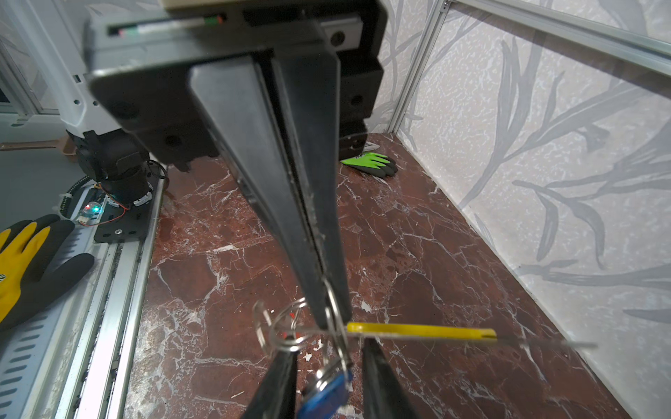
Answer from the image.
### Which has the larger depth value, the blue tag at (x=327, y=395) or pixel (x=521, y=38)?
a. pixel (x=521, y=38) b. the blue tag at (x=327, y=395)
a.

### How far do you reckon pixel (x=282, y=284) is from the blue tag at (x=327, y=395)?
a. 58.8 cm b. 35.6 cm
b.

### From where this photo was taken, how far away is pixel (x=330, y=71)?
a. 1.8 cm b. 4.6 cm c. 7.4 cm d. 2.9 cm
c.

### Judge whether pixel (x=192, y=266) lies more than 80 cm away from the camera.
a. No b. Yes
a.

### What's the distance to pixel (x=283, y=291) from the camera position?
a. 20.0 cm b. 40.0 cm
b.

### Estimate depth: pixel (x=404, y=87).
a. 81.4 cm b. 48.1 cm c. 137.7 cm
a.

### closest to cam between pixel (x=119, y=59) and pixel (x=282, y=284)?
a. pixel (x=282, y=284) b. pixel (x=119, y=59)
b.

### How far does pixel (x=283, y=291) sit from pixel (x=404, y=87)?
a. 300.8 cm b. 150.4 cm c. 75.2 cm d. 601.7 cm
c.

